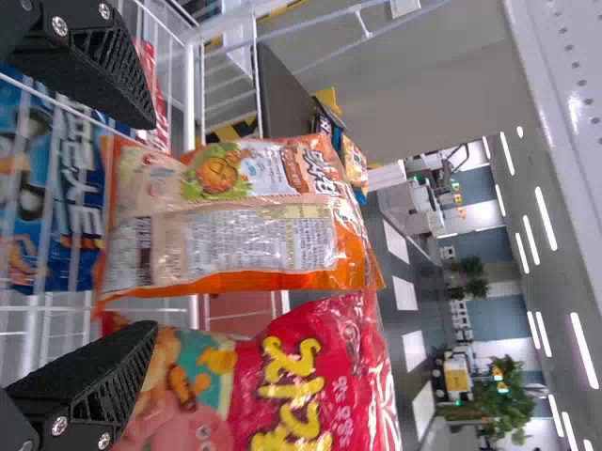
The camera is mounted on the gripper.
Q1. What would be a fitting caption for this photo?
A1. A robot gripper reaches toward colorful snack bags on a white wire rack in a brightly lit room.

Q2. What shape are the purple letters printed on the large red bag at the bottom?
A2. The large letters on the red bag are yellow, not purple.

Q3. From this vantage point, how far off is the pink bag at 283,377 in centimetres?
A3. Roughly 26 cm.

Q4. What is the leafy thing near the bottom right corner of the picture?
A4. A green plant

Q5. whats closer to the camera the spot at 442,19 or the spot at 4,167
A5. The spot at 4,167.

